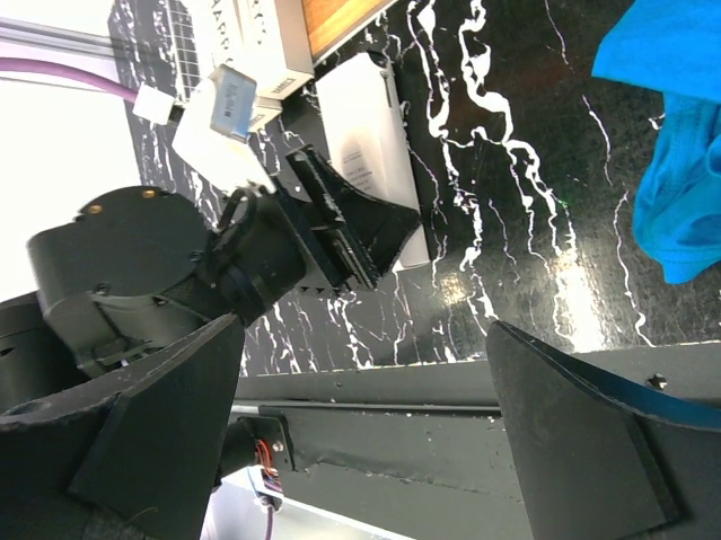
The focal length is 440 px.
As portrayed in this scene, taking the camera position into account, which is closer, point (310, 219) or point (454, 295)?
point (310, 219)

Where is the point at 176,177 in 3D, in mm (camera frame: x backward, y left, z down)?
(-703, 292, -147)

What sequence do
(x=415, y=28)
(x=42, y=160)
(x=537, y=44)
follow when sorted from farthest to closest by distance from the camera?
(x=42, y=160) > (x=415, y=28) > (x=537, y=44)

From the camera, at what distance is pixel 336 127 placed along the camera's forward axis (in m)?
0.358

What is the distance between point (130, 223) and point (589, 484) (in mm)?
183

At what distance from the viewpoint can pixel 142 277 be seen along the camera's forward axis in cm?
17.4

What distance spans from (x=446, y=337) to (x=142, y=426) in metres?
0.288

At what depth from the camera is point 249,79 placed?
0.256 m

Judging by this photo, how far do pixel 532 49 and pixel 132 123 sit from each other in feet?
2.562

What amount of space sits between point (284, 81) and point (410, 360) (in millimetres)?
274

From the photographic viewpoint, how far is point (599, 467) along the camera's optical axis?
77mm

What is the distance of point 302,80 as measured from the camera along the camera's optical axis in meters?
0.407

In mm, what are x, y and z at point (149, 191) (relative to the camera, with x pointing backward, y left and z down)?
(-193, 92, -34)

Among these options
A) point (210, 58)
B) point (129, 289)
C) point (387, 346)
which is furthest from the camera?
point (210, 58)

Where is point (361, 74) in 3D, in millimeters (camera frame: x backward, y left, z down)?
(-336, -1, -148)

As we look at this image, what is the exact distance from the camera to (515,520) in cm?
31.9

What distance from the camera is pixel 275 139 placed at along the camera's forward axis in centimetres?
48.7

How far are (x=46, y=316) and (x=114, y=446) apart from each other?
0.392 ft

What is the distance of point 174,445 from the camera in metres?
0.099

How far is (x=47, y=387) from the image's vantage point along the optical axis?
0.210 metres

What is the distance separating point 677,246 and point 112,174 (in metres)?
0.920

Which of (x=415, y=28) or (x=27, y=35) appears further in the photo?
(x=27, y=35)

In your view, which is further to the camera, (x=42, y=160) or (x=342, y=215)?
(x=42, y=160)
